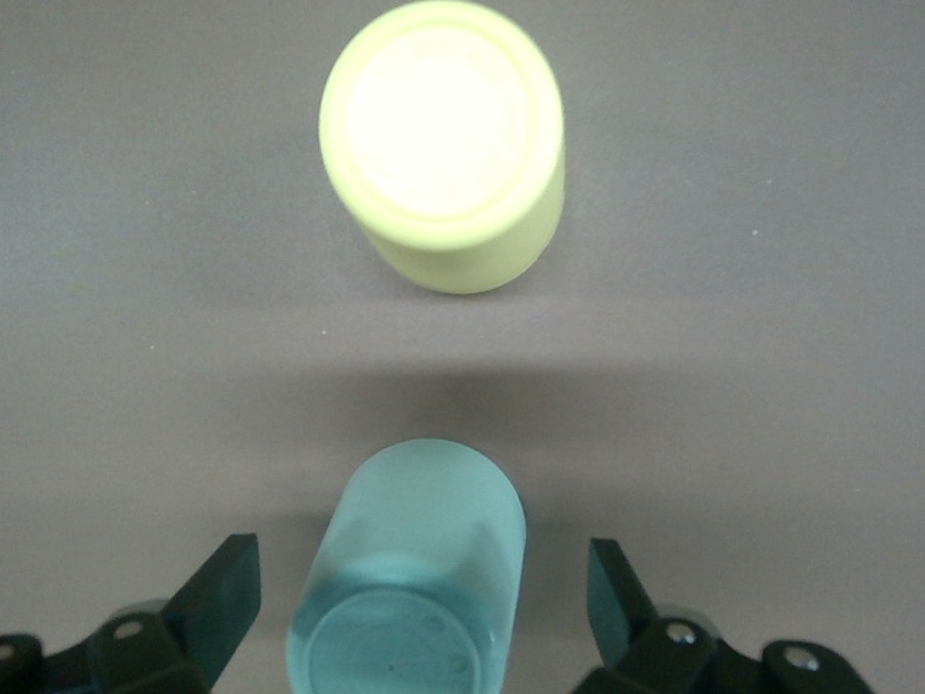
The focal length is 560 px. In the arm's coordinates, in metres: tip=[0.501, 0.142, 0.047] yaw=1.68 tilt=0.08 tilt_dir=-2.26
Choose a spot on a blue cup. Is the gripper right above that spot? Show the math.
Blue cup: at (412, 586)
Going straight down, the gripper lands at: (429, 552)
Error right in the picture ~ 0.000 m
Error up in the picture ~ 0.005 m, ignoring height (the point only appears below the landing spot because of the viewpoint)
Picture right, in the arm's axes = (cos(yaw), sin(yaw)) = (cos(1.68), sin(1.68)) = (-0.109, 0.994)
Picture up, in the arm's axes = (-sin(yaw), cos(yaw)) = (-0.994, -0.109)
Move = error right * picture right + error up * picture up = 0.000 * (-0.109, 0.994) + 0.005 * (-0.994, -0.109) = (-0.005, -0.001) m
New position = tip + move = (0.501, 0.142) + (-0.005, -0.001) = (0.496, 0.141) m
Length of the move = sqrt((-0.005)**2 + (-0.001)**2) = 0.005 m
Lined up (within 0.02 m)? 0.005 < 0.02, so yes
